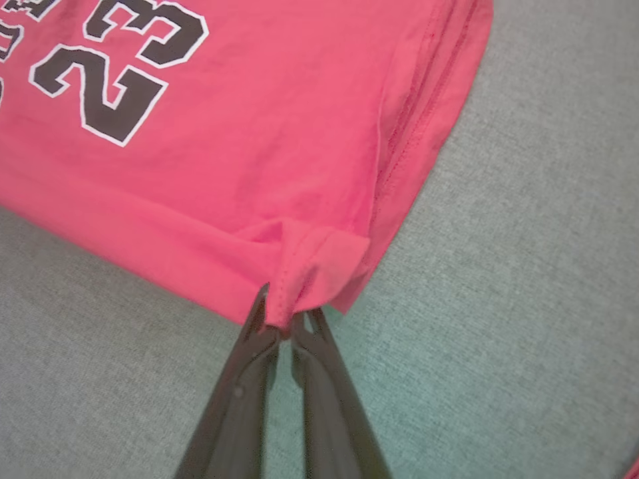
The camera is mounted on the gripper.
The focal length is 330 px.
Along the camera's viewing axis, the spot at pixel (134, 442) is 13.2 cm out.
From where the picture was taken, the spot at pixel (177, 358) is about 13.9 cm away.
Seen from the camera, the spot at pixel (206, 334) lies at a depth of 14.1 cm.
